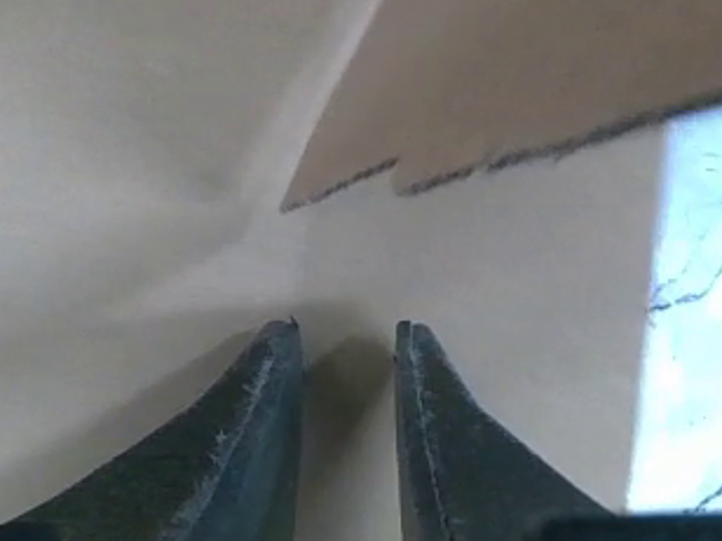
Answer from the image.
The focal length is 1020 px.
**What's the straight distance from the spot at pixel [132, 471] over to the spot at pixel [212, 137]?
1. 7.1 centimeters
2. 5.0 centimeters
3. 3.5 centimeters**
1.

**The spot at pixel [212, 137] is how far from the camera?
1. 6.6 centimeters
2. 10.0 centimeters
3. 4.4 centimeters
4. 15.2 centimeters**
4.

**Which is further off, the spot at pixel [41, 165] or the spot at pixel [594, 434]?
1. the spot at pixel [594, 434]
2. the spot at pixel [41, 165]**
1.

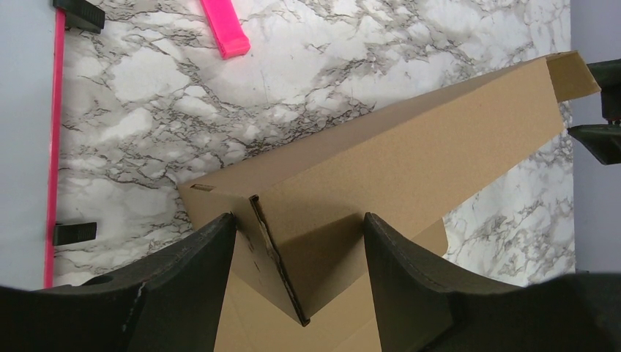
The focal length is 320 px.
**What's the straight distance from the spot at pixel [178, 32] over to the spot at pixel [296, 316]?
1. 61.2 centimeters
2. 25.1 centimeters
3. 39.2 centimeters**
2.

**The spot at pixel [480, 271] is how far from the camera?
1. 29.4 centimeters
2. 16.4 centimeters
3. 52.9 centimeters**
3.

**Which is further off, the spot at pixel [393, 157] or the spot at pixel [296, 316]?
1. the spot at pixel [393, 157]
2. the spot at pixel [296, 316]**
1.

